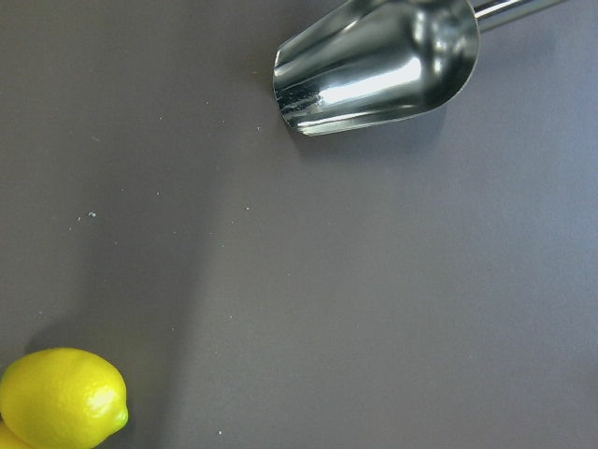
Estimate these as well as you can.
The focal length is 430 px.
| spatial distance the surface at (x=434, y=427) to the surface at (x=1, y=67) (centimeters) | 44 |
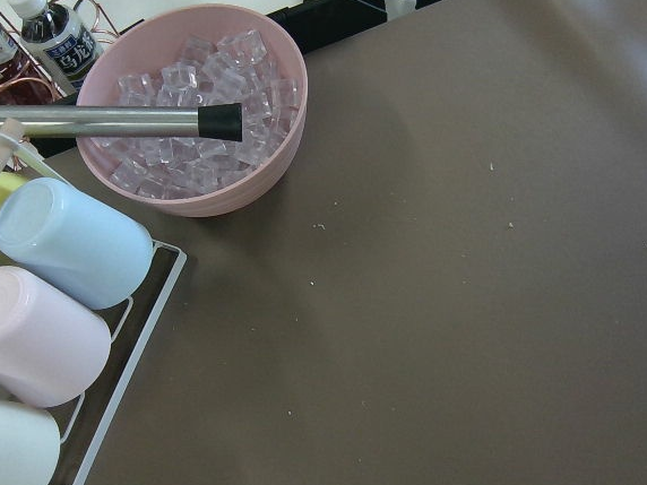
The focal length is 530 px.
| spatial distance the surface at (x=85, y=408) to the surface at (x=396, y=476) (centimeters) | 27 |
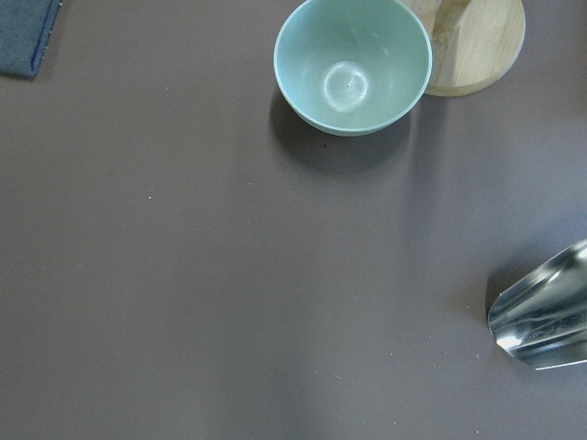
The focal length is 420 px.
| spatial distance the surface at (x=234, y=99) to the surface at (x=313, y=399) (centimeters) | 29 |
